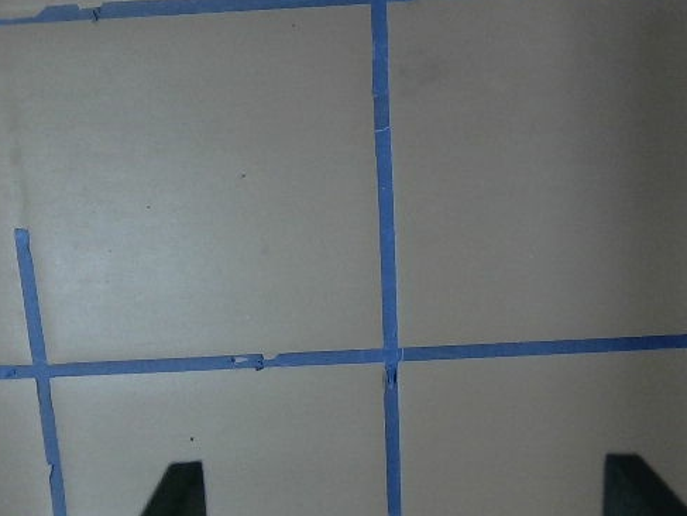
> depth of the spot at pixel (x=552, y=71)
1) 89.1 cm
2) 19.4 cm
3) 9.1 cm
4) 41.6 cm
4
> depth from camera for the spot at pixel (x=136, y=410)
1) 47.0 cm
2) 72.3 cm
1
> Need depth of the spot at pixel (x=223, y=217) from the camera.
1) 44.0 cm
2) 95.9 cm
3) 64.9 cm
1
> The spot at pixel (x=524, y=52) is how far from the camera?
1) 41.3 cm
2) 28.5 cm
1
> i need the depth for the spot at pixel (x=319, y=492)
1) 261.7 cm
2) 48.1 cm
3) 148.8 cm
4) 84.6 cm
2
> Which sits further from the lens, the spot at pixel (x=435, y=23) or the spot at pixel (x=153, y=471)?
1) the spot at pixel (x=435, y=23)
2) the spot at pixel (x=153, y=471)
2
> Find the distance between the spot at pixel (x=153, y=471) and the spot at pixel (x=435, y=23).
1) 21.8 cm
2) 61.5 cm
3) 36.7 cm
3
